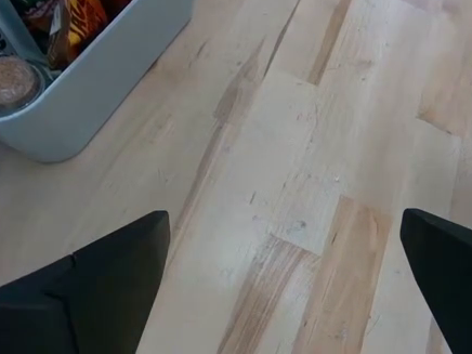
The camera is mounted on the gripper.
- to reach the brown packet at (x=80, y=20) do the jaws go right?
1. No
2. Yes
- 1
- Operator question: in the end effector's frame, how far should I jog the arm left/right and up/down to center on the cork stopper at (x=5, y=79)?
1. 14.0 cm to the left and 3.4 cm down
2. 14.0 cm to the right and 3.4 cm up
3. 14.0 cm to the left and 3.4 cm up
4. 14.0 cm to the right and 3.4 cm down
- 3
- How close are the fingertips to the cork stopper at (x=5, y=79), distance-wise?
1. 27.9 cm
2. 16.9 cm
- 2
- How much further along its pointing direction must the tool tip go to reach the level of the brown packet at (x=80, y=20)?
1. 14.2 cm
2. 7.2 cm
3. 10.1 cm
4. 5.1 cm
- 3
